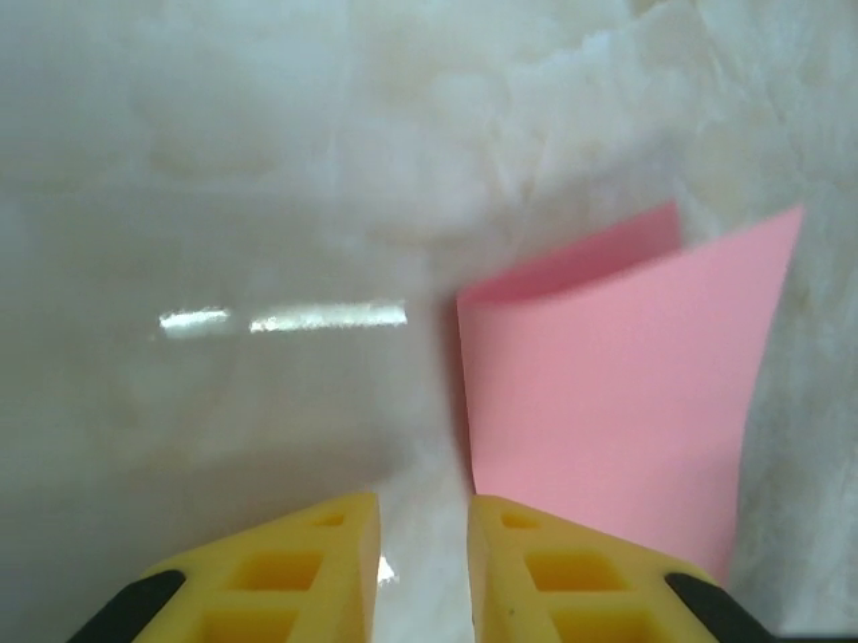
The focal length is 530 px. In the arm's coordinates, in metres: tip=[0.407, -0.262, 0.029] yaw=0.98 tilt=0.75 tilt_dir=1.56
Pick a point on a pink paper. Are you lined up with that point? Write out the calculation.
Pink paper: pixel (611, 351)
Where the gripper would land if lowered vertically: (385, 496)
Offset right in the image ≈ 0.068 m
Offset up in the image ≈ 0.024 m
Image right, in the arm's axes = (cos(yaw), sin(yaw)) = (cos(0.98), sin(0.98)) = (0.557, 0.830)
Image up, in the arm's axes = (-sin(yaw), cos(yaw)) = (-0.830, 0.557)
Move = offset right × image right + offset up × image up = 0.068 × (0.557, 0.830) + 0.024 × (-0.830, 0.557) = (0.018, 0.070) m
Target = tip + move = (0.407, -0.262) + (0.018, 0.070) = (0.425, -0.192) m
Length of the move = √(0.018² + 0.070²) = 0.072 m
Lined up (within 0.02 m)? 0.072 ≥ 0.02, so no
